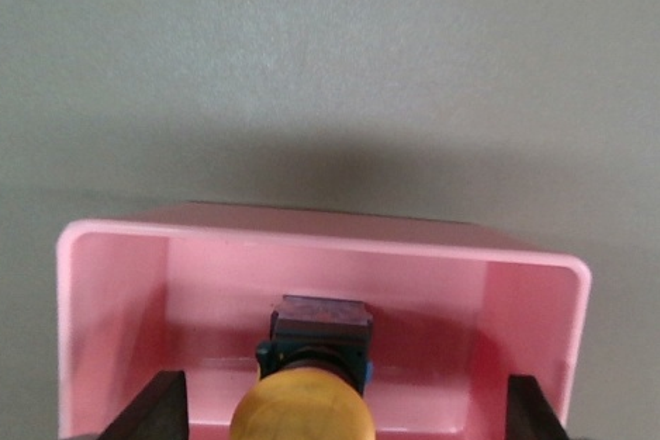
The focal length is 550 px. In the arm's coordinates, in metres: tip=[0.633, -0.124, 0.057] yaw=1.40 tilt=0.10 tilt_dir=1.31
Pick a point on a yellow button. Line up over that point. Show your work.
Yellow button: pixel (303, 439)
Going straight down, the gripper lands at: (351, 388)
Error right in the image ≈ -0.014 m
Error up in the image ≈ -0.001 m
Image right, in the arm's axes = (cos(yaw), sin(yaw)) = (cos(1.40), sin(1.40)) = (0.170, 0.985)
Image up, in the arm's axes = (-sin(yaw), cos(yaw)) = (-0.985, 0.170)
Move = error right * image right + error up * image up = -0.014 * (0.170, 0.985) + (-0.001) * (-0.985, 0.170) = (-0.001, -0.014) m
Target = tip + move = (0.633, -0.124) + (-0.001, -0.014) = (0.632, -0.138) m
Distance to move = sqrt((-0.001)^2 + (-0.014)^2) = 0.014 m
Lined up before moving (within 0.02 m)? 0.014 < 0.02, so yes
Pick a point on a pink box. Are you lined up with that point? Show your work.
Pink box: pixel (118, 274)
Going straight down, the gripper lands at: (351, 388)
Error right in the image ≈ -0.070 m
Error up in the image ≈ 0.035 m
Image right, in the arm's axes = (cos(yaw), sin(yaw)) = (cos(1.40), sin(1.40)) = (0.170, 0.985)
Image up, in the arm's axes = (-sin(yaw), cos(yaw)) = (-0.985, 0.170)
Move = error right * image right + error up * image up = -0.070 * (0.170, 0.985) + 0.035 * (-0.985, 0.170) = (-0.046, -0.063) m
Target = tip + move = (0.633, -0.124) + (-0.046, -0.063) = (0.587, -0.187) m
Distance to move = sqrt((-0.046)^2 + (-0.063)^2) = 0.078 m
Lined up (within 0.02 m)? 0.078 >= 0.02, so no
